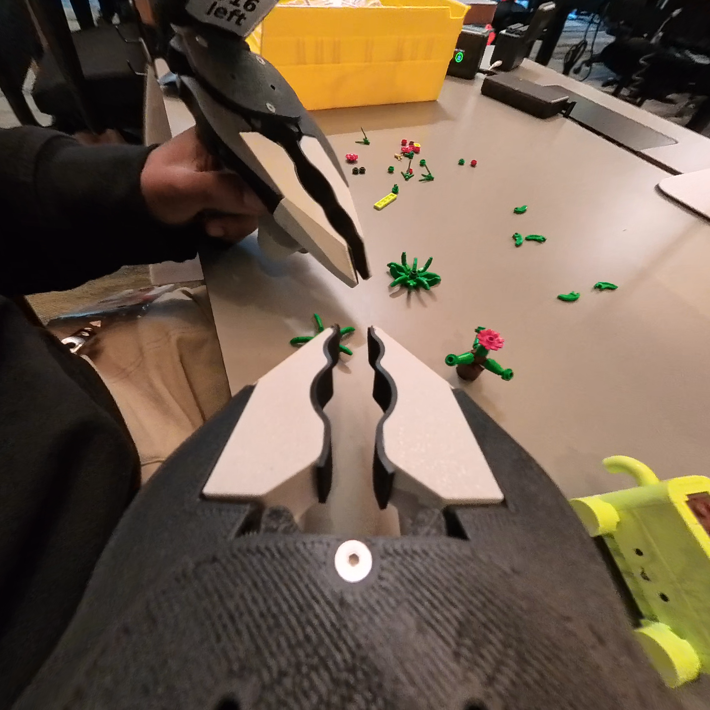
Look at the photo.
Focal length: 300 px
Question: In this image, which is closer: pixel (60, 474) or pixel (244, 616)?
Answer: pixel (244, 616)

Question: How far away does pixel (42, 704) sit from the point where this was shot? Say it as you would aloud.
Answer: thirty-nine millimetres

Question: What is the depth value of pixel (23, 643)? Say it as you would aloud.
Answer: one hundred six millimetres

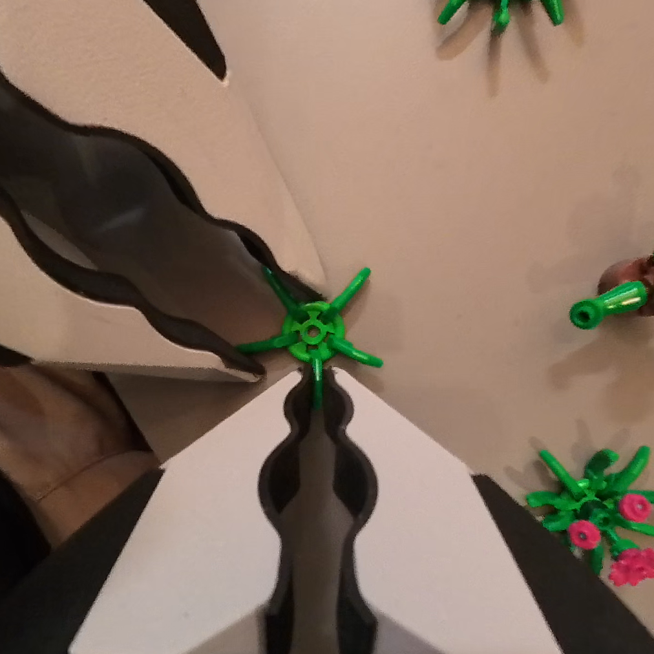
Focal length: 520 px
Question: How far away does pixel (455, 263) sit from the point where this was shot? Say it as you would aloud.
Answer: one hundred fifty-nine millimetres

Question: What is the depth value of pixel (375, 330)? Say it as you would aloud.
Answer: one hundred sixty-one millimetres

